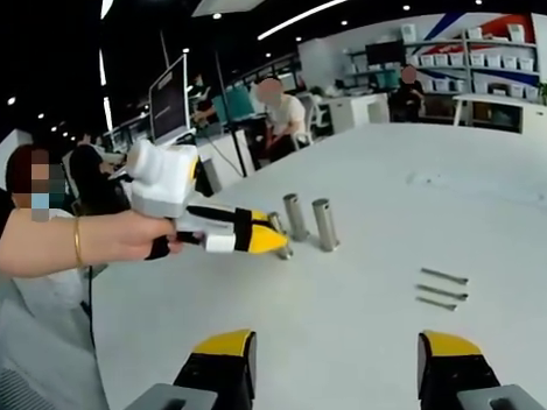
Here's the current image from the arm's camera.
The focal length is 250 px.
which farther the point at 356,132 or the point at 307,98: point at 307,98
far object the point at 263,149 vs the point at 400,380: point at 263,149
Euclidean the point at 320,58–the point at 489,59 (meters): 3.82
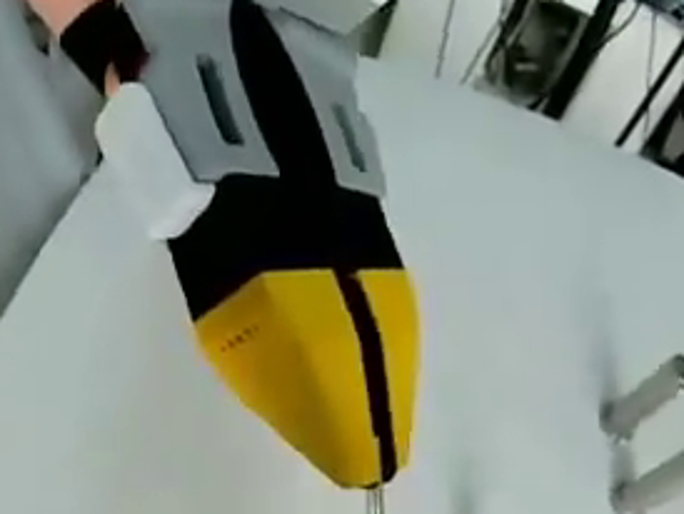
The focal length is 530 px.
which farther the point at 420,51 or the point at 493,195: point at 420,51
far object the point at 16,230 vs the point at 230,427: point at 16,230
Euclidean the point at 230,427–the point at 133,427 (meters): 0.04
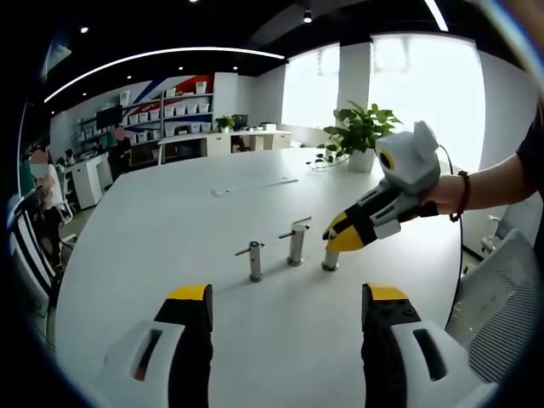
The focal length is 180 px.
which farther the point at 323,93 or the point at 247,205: point at 323,93
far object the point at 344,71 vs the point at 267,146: point at 267,146
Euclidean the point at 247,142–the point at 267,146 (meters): 0.85
